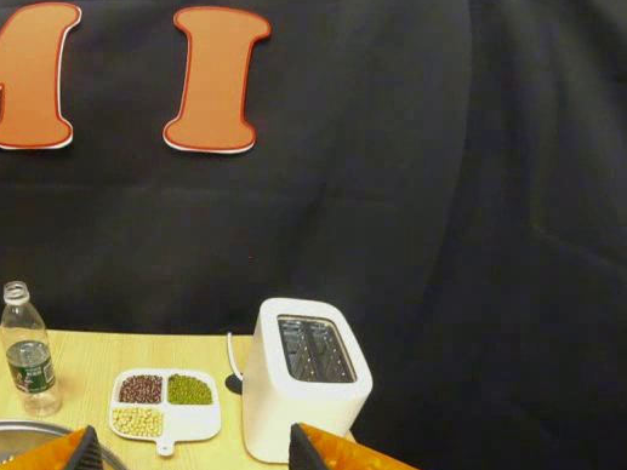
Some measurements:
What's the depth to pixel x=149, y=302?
roughly 705 millimetres
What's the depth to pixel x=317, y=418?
roughly 384 millimetres
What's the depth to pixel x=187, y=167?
roughly 646 millimetres
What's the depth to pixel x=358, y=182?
roughly 767 millimetres
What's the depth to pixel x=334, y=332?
roughly 505 millimetres
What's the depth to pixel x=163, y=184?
roughly 640 millimetres
